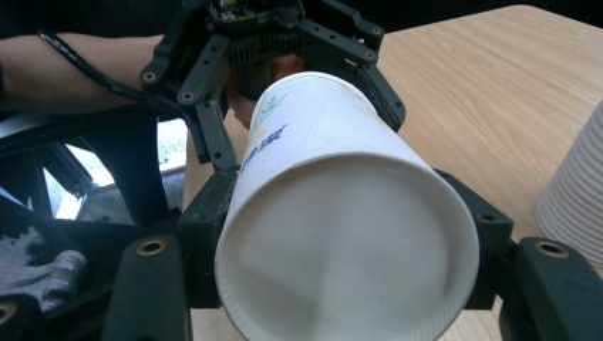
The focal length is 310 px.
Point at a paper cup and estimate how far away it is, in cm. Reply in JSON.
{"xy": [346, 253], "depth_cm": 7.0}
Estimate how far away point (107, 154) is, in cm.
43.1
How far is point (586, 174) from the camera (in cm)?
18.5
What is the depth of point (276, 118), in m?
0.09
